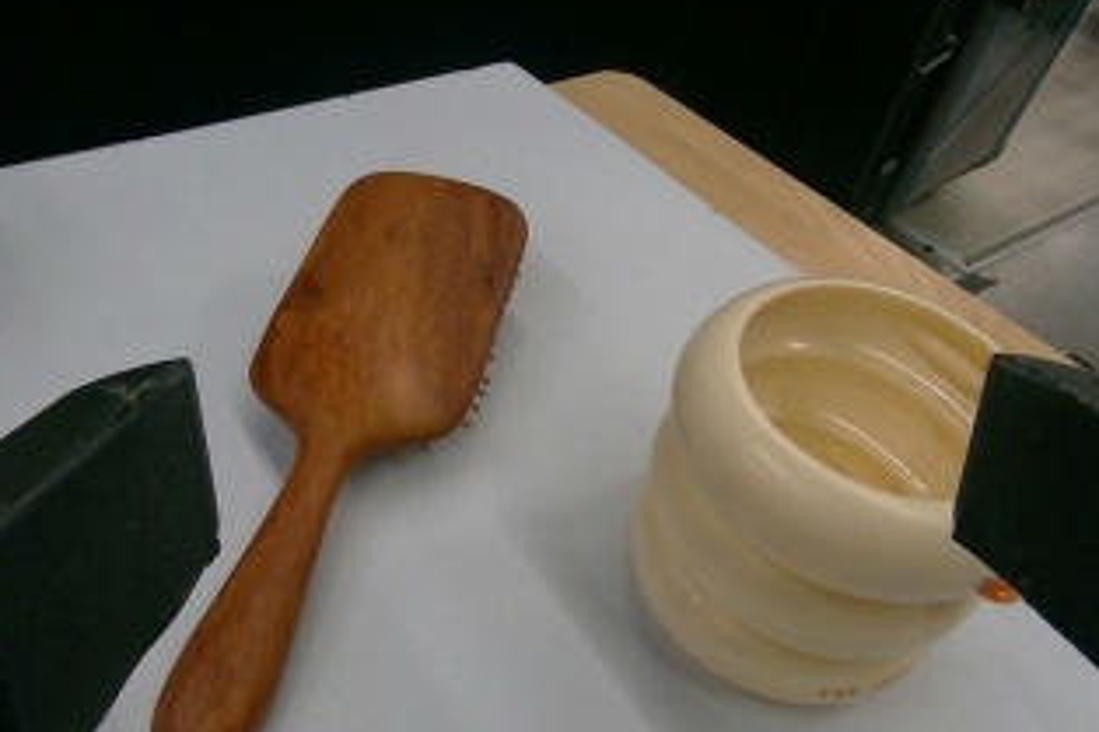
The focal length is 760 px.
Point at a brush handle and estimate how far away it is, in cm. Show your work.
Pixel: (215, 702)
Opposite edges: (221, 592), (295, 625)
Apparent span = √((295 - 221)² + (625 - 592)²) = 81 px
Real span ≈ 2.4 cm
Distance from the camera = focal length × real span / apparent span = 760 × 2.4 / 81 = 22.5 cm
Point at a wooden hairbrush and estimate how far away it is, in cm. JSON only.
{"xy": [379, 337], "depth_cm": 27.3}
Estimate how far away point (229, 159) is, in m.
0.417
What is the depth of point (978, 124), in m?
1.575
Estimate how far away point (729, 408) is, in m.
0.191
